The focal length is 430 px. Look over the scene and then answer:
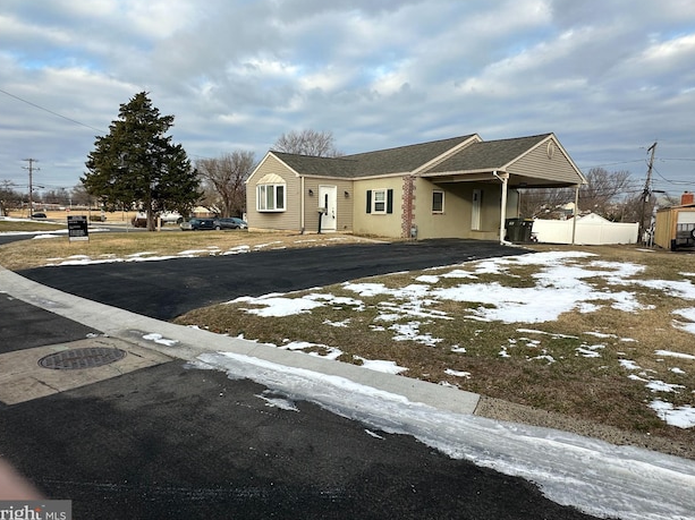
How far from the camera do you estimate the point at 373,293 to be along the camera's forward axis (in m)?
7.72

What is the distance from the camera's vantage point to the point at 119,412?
343cm

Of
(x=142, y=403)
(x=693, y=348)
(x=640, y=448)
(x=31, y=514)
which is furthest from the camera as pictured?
(x=693, y=348)

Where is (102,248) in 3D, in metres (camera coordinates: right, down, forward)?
(-9.32, -0.44, 16.19)

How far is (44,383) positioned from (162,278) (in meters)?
5.89

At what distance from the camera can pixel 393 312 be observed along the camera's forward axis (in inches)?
254

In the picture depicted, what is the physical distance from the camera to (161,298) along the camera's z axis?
7741 mm

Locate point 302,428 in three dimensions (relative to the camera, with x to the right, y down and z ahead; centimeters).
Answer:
(-34, 127, 321)

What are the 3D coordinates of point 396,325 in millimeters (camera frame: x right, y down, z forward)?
(656, 883, 5751)

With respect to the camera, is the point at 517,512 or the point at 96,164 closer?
the point at 517,512

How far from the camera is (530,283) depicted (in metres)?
8.79

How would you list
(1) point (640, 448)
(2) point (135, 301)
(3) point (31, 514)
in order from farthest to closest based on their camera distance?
(2) point (135, 301)
(1) point (640, 448)
(3) point (31, 514)

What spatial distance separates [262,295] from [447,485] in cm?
573

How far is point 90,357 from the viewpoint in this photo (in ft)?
15.7

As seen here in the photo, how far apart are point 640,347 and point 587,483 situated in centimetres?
302

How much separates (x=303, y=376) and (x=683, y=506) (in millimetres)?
2970

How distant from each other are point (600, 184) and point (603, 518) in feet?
233

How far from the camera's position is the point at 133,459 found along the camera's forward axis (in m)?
2.76

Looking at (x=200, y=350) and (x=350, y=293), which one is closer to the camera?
(x=200, y=350)

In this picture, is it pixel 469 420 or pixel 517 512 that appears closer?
pixel 517 512

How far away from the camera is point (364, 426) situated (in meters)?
3.28

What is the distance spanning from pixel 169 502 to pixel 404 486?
1320 millimetres

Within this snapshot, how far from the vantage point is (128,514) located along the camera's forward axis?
7.31 ft
